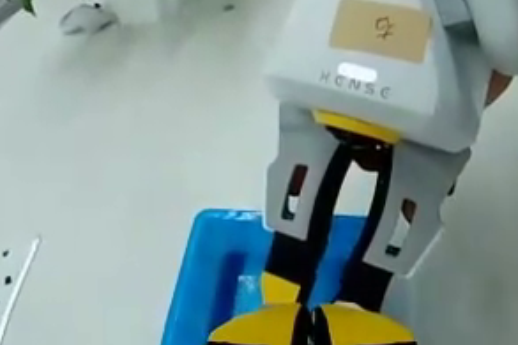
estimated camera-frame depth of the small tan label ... 9.6 centimeters
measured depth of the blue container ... 26.2 centimeters
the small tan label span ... 2.6 centimeters
